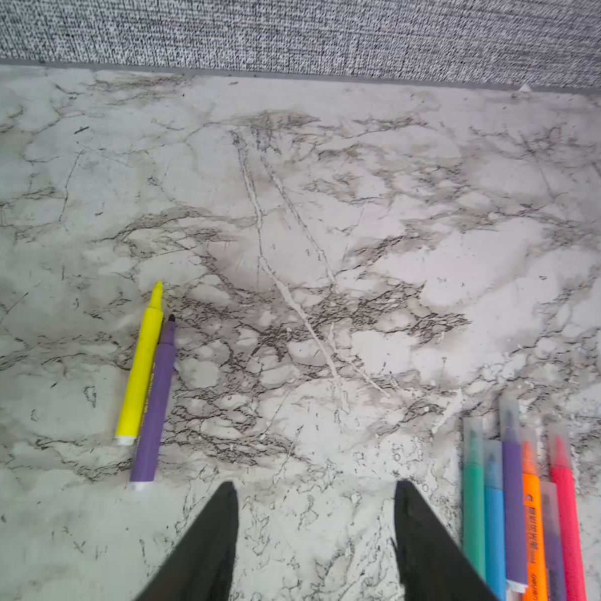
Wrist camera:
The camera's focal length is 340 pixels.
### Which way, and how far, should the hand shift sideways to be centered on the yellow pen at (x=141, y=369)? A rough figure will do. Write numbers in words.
thirteen centimetres left

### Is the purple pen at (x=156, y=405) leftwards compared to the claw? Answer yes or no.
yes

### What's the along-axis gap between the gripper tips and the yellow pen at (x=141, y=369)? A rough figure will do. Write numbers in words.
fifteen centimetres

